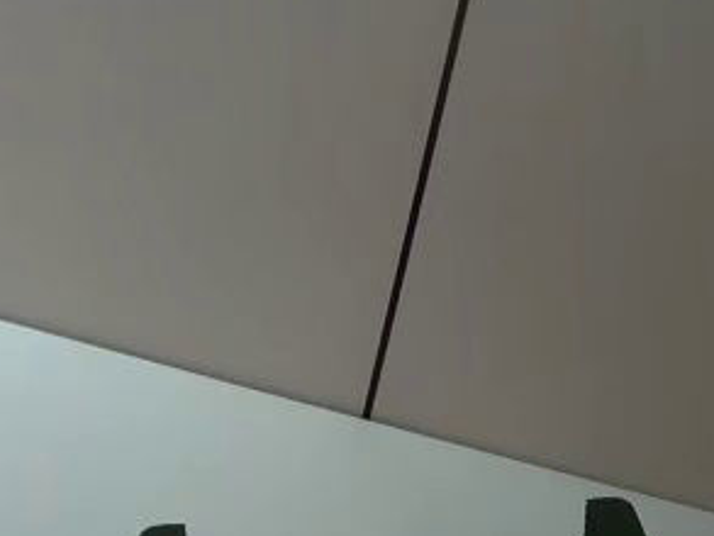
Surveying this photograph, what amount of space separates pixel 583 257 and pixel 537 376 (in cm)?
7.3

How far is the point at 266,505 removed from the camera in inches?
18.11

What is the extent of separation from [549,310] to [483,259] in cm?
4.2

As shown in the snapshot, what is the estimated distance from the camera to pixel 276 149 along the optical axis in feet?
1.52

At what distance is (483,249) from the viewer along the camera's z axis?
463mm

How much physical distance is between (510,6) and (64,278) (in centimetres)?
28.0

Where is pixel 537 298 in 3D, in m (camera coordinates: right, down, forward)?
(0.088, 0.015, 0.469)

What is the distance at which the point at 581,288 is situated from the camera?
0.46m

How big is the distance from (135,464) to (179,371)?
0.266 ft

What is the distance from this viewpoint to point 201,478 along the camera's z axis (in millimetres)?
466

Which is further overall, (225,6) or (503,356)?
(503,356)

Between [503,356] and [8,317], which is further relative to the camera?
[8,317]

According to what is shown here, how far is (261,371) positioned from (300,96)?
0.16m

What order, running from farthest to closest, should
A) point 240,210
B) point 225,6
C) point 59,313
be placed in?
point 59,313 > point 240,210 > point 225,6

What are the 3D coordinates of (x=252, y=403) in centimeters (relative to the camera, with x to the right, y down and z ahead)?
(-5.7, 7.4, 52.5)

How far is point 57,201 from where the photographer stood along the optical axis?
50.4 cm

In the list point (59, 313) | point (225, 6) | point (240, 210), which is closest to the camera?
point (225, 6)

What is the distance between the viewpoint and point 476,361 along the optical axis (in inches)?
19.46

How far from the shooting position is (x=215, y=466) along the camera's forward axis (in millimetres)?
475

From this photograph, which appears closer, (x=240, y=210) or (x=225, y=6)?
(x=225, y=6)

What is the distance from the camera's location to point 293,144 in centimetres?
45.9

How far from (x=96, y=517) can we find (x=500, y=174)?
241 millimetres

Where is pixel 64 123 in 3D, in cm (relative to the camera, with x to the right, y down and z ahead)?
(-14.6, -7.3, 48.0)
